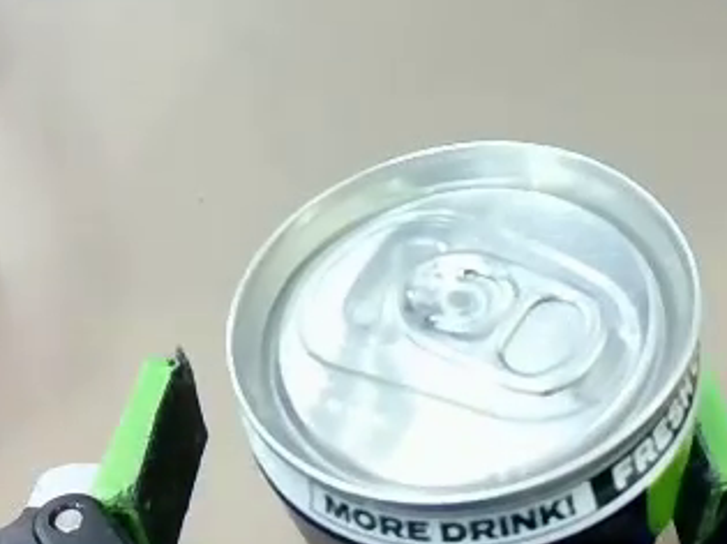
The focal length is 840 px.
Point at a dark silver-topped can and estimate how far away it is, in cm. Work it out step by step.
Location: (467, 333)
Edges: (241, 401), (697, 365)
Apparent size = √((697 − 241)² + (401 − 365)²) = 457 px
Real size ≈ 5.4 cm
Depth = focal length × real size / apparent size = 840 × 5.4 / 457 = 9.9 cm
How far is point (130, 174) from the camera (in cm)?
32.0
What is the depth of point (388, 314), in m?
0.10
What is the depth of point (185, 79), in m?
0.35
